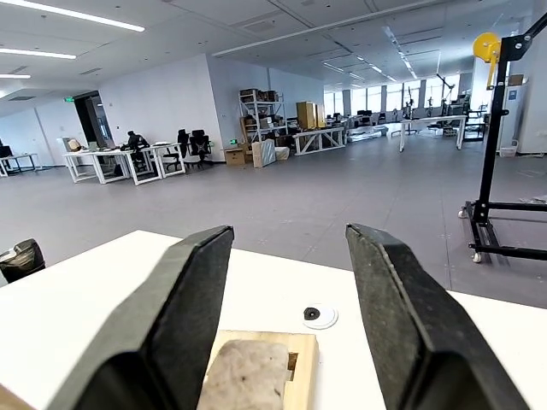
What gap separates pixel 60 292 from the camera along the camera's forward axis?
1.586 feet

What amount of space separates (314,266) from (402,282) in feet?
1.279

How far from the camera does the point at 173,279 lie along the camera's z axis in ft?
0.199

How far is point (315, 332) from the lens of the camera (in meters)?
0.319

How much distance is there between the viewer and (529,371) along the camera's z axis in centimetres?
24.2

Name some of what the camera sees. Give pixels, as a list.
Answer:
- leaning leg [247, 376]

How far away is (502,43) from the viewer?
1.086m

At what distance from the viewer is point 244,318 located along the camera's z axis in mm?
359

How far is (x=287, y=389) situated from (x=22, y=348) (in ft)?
1.318

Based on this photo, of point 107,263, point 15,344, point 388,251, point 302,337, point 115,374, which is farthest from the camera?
point 107,263

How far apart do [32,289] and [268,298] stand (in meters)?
0.487

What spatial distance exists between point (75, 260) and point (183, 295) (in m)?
0.701

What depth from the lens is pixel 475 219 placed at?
1.670 m

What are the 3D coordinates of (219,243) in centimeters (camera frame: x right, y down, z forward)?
(-2.0, 0.8, 8.4)

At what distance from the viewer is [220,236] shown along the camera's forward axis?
0.279ft

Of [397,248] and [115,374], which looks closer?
[115,374]

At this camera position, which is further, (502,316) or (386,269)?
(502,316)

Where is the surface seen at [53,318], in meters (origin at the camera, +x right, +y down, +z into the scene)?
(-0.368, 0.161, 0.416)
